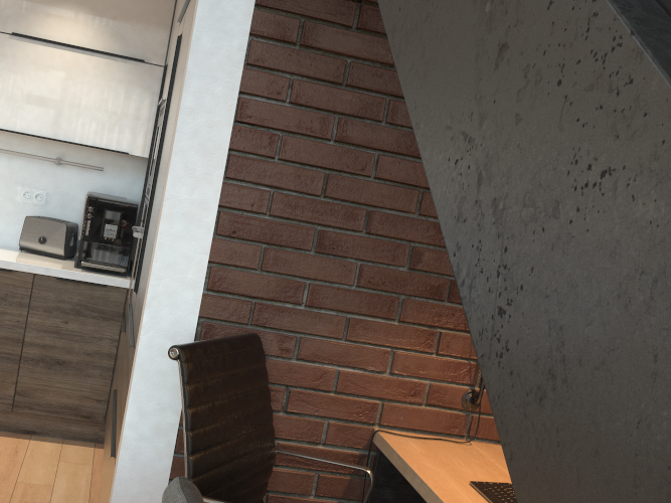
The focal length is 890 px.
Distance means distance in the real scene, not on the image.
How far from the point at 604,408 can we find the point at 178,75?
2610 millimetres

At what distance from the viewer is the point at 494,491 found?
2316 mm

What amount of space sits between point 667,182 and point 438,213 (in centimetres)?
35

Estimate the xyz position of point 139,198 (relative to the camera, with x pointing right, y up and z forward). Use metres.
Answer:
(-1.08, 0.29, 4.88)

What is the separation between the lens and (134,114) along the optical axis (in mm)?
4516

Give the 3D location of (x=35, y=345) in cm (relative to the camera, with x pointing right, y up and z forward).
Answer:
(-146, -46, 426)

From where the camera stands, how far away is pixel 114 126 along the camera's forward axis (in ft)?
14.8

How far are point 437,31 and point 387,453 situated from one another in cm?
187

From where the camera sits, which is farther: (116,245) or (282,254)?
(116,245)

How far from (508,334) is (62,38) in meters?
4.18

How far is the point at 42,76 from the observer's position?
14.4ft

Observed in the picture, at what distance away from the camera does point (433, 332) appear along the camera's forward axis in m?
2.79

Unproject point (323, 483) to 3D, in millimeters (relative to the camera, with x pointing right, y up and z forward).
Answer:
(-38, -718, 2752)

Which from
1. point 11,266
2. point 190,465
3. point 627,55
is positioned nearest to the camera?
point 627,55

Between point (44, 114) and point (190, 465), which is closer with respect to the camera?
point (190, 465)

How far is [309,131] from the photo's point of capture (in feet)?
8.63

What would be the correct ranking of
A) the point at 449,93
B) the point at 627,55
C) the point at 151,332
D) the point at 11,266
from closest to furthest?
the point at 627,55 < the point at 449,93 < the point at 151,332 < the point at 11,266

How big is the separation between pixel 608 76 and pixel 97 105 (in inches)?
164

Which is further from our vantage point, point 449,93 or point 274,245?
point 274,245

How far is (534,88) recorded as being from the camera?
0.69 m

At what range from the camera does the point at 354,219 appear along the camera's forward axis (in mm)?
2693

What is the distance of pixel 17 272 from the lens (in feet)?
13.8

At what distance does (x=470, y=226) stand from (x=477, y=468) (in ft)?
6.30
